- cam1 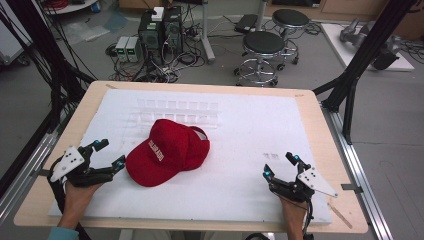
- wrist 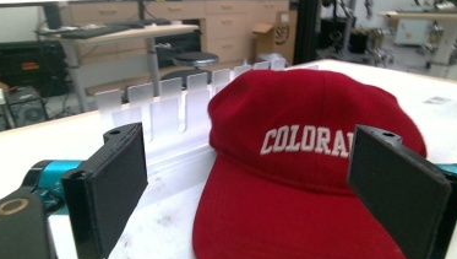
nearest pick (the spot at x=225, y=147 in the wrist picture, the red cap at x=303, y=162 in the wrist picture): red cap at x=303, y=162 in the wrist picture
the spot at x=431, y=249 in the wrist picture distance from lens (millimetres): 68
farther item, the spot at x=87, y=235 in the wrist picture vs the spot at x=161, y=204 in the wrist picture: spot at x=161, y=204 in the wrist picture
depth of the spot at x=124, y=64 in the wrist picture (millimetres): 1872
